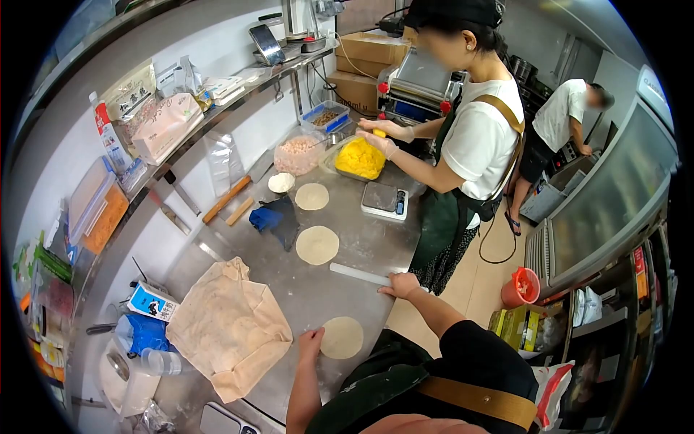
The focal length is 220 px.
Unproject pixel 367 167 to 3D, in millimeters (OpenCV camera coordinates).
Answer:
(97, -218, 922)

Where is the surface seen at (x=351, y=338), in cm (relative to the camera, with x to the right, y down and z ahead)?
(1.9, 35.2, 58.9)

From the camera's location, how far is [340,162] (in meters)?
0.912

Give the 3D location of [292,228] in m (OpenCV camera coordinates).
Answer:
(-0.189, 0.035, 0.783)

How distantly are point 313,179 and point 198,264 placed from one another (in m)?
0.602

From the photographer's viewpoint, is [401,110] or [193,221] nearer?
[193,221]

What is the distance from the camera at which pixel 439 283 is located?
107.7cm

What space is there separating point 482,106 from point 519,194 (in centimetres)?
177.6

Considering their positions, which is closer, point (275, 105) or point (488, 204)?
point (488, 204)

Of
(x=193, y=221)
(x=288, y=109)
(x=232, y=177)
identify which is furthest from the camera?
(x=288, y=109)

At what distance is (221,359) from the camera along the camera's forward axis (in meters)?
0.515

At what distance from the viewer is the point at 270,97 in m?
0.843

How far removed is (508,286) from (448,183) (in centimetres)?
124.7

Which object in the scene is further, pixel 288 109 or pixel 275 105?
pixel 288 109

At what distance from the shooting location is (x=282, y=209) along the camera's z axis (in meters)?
0.808

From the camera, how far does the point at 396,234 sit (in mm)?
789

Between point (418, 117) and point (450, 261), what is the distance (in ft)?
2.309

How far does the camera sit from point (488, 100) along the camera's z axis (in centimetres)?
34.2

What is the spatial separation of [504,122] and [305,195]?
2.426 ft

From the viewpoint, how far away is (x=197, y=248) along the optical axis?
2.470 ft

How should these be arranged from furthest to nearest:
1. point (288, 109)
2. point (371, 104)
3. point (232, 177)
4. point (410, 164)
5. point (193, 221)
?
point (371, 104) → point (288, 109) → point (232, 177) → point (193, 221) → point (410, 164)

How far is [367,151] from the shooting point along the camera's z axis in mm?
961

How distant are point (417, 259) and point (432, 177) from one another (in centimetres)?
43.9
